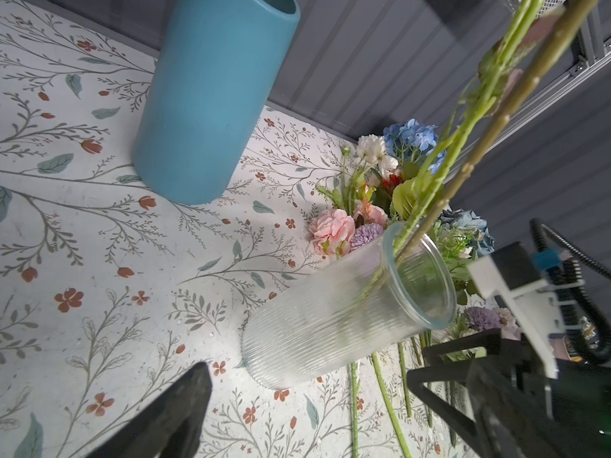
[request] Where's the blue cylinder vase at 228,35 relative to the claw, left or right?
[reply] left
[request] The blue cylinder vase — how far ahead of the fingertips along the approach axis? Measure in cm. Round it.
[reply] 15
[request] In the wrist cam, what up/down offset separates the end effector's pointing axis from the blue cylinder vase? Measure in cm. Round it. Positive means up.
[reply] 12
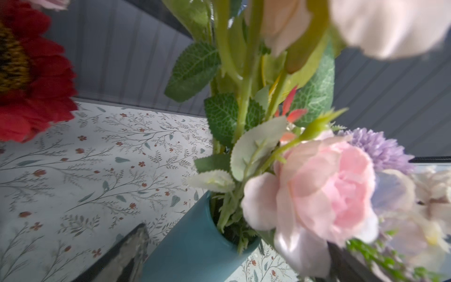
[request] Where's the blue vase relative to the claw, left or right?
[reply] left
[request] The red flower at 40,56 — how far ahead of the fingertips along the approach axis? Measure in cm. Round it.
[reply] 7
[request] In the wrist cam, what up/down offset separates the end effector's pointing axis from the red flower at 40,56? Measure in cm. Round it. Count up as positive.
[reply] 9
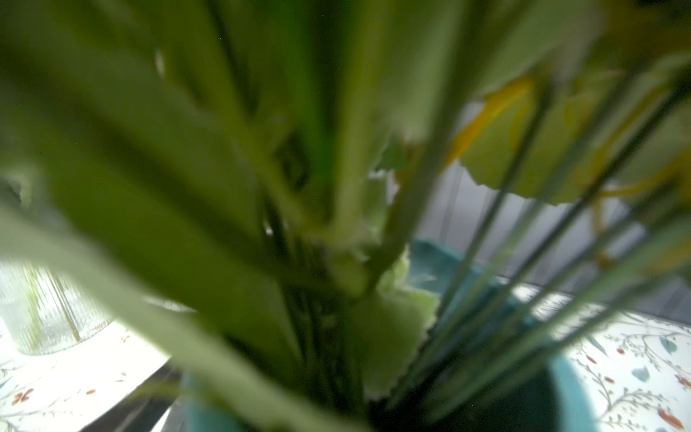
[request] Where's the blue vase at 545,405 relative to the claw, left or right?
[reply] right
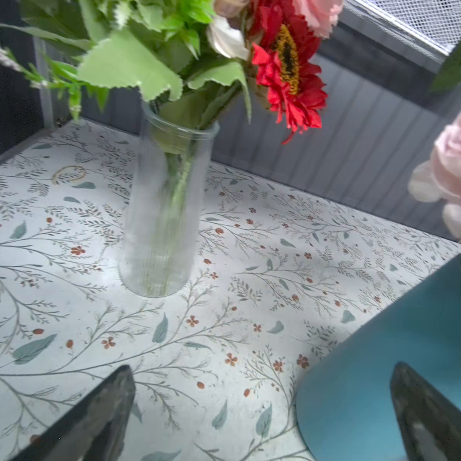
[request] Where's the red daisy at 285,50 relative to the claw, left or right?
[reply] right
